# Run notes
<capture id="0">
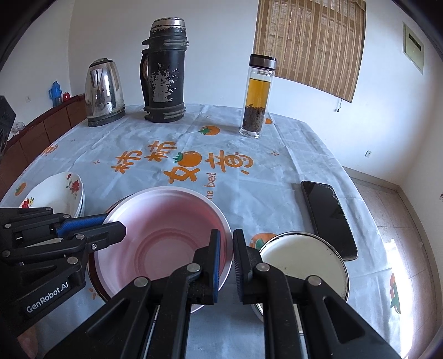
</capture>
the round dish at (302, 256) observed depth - 16.2 cm
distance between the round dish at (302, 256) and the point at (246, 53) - 170.0 cm
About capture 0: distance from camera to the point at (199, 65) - 131.4 cm
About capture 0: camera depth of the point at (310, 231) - 22.0 cm
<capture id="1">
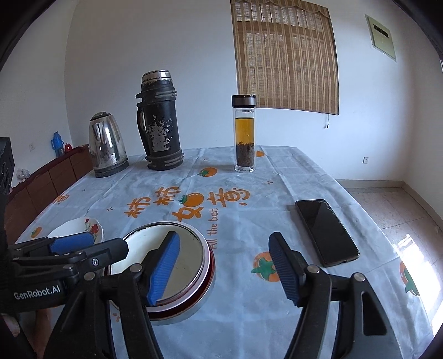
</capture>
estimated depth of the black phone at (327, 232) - 24.2 cm
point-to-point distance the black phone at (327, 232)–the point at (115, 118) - 225.0 cm
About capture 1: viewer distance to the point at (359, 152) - 163.9 cm
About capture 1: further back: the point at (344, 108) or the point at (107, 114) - The point at (344, 108)
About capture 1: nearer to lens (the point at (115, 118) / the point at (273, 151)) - The point at (273, 151)
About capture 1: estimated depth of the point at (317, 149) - 171.3 cm
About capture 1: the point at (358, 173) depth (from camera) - 176.8 cm
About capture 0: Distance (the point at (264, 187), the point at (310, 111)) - 169.2 cm
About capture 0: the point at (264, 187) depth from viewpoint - 27.9 cm
